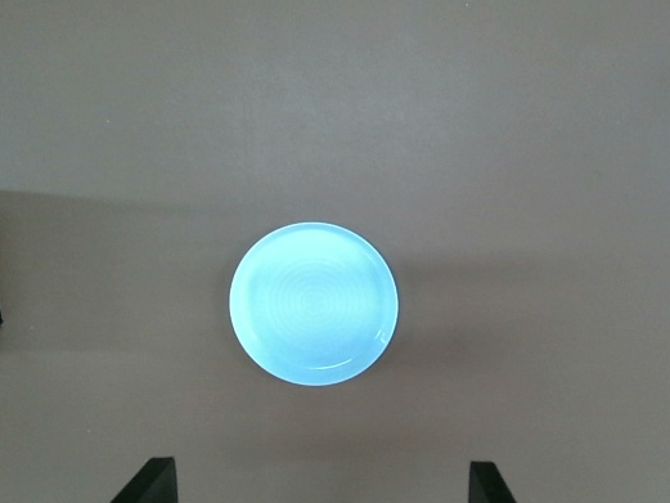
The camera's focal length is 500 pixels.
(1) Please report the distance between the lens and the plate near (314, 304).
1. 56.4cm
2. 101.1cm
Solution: 1. 56.4cm
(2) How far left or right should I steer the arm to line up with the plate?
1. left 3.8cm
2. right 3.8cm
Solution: 1. left 3.8cm
